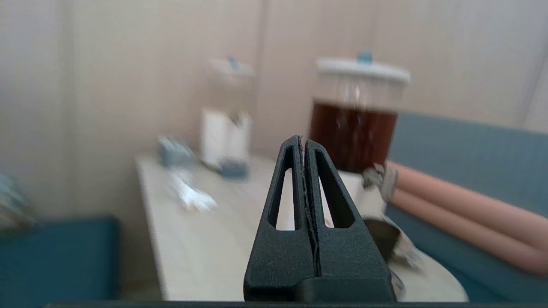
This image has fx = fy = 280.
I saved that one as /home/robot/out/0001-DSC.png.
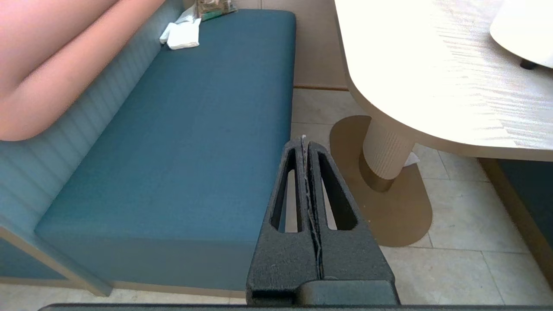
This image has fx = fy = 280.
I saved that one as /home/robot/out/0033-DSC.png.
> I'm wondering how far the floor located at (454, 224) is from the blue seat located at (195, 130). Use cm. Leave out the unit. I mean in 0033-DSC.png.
107.2
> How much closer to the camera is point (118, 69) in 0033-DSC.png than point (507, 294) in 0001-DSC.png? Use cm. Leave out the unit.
29.3
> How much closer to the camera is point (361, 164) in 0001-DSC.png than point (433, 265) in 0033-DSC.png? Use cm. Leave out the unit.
44.4
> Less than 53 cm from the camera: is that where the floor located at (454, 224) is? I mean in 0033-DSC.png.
No
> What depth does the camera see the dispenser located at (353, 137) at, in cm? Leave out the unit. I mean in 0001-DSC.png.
56.4
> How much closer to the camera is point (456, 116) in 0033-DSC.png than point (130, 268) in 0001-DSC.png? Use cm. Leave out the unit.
104.5
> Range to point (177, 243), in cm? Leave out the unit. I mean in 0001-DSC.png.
67.6
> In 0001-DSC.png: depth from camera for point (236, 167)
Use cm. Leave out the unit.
119.8
